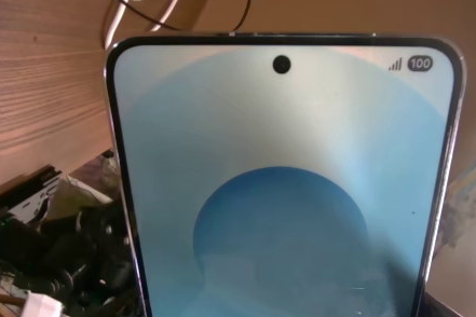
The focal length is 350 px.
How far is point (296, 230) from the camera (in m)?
0.081
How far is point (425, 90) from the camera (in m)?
0.069
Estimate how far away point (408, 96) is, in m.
0.070
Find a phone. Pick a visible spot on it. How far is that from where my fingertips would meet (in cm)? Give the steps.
Where the fingertips would meet: pixel (277, 305), depth: about 9.5 cm
Phone: pixel (284, 132), depth: about 7.3 cm
Ahead = object depth - fingertip depth = 7.3 - 9.5 = -2.2 cm
Right of the fingertips: about 0.2 cm
Down from the fingertips: about -4.4 cm
Distance = sqrt(ahead^2 + right^2 + down^2) = sqrt((-2.2)^2 + 0.2^2 + (-4.4)^2) = 4.9 cm
